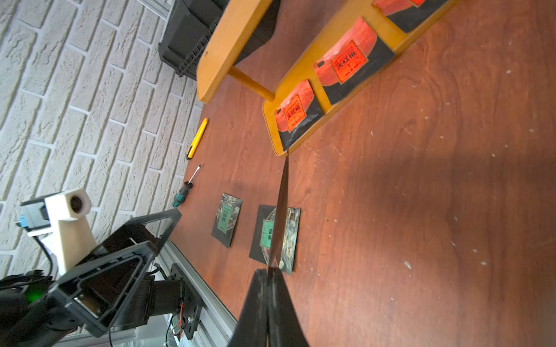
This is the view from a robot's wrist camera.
<question>Which object, pixel (x=322, y=202) or pixel (x=363, y=308), has more distance to the camera?
A. pixel (x=363, y=308)
B. pixel (x=322, y=202)</question>
<answer>B</answer>
<question>Which sits further from the lens, pixel (x=459, y=167) or pixel (x=312, y=16)?
A. pixel (x=459, y=167)
B. pixel (x=312, y=16)</question>
<answer>B</answer>
<question>From the camera's point of view, is pixel (x=490, y=278) more than 30 cm away?
A. Yes
B. No</question>
<answer>B</answer>
<question>what is distance between pixel (x=363, y=308) and pixel (x=312, y=16)
A. 83 cm
B. 41 cm</question>
<answer>B</answer>
<question>Give me the depth of pixel (x=114, y=78).
A. 31 cm
B. 128 cm
C. 63 cm
D. 261 cm</question>
<answer>C</answer>
